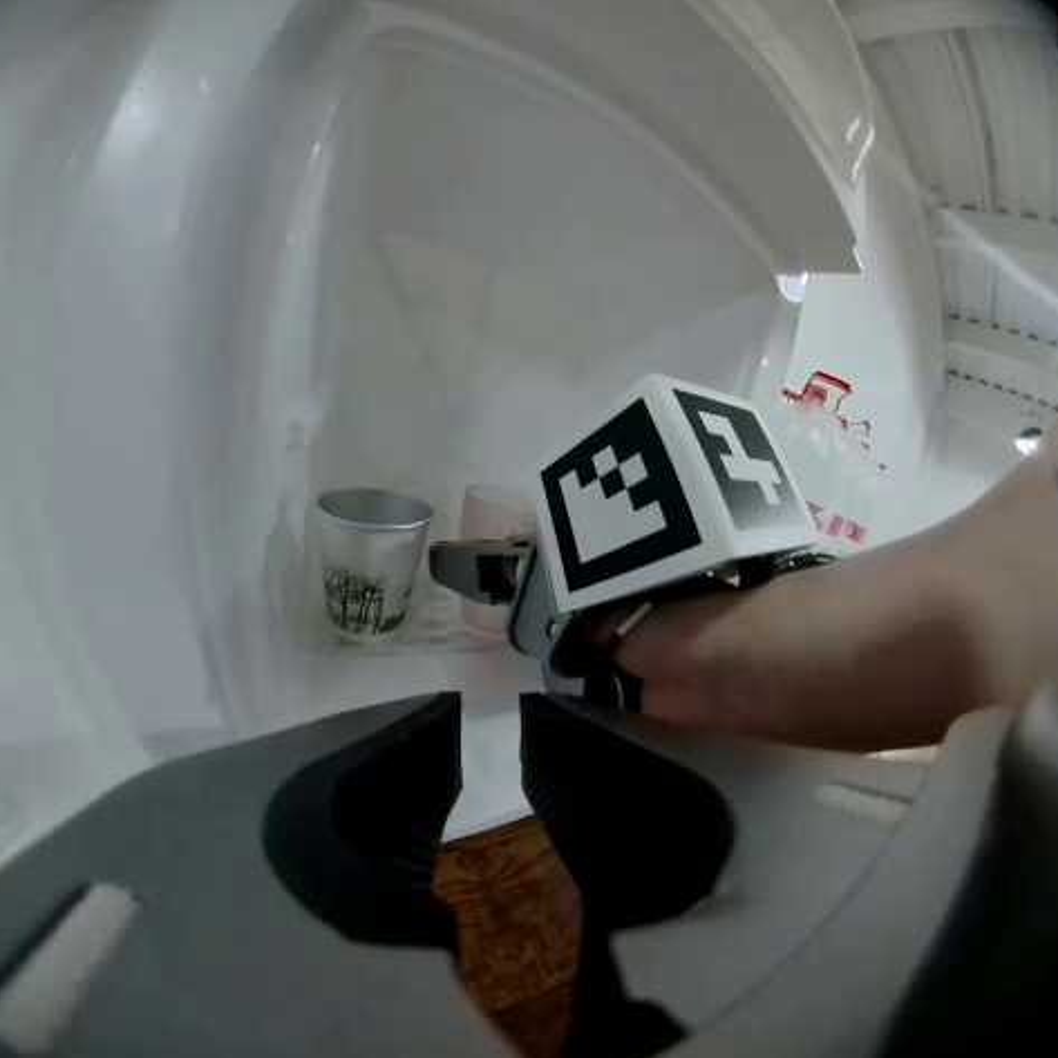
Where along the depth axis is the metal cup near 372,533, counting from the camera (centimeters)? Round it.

18 cm, roughly.

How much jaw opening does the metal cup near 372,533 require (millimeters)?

Around 56 mm across.

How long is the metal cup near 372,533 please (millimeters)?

I'd put the metal cup near 372,533 at 103 mm.

